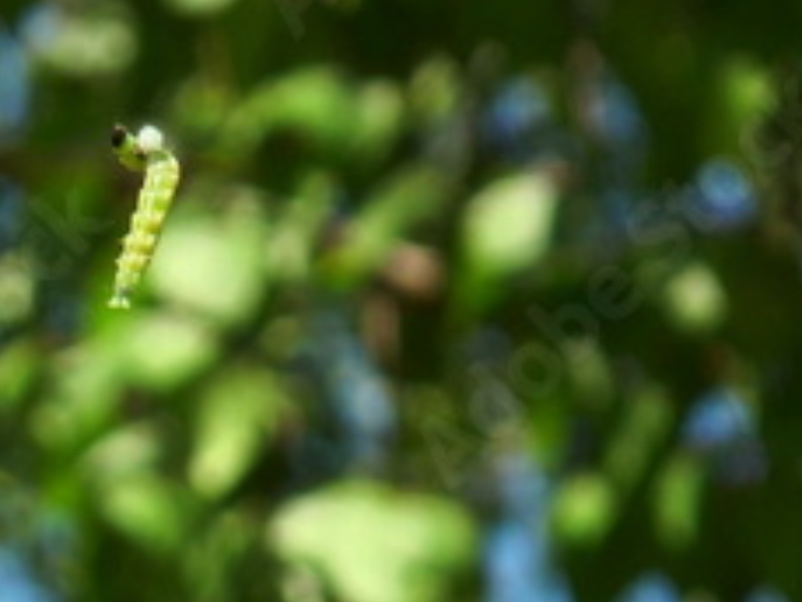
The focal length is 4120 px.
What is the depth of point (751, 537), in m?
1.06
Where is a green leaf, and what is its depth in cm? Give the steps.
Position in the image: (379, 551)
Endpoints: (274, 519), (460, 575)
Size in pixels = √((460 − 274)² + (575 − 519)²) = 194 px
Real size ≈ 5.0 cm
Depth = focal length × real size / size in pixels = 4120 × 5.0 / 194 = 106.2 cm
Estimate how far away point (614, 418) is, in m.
1.11
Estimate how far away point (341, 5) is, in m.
1.30
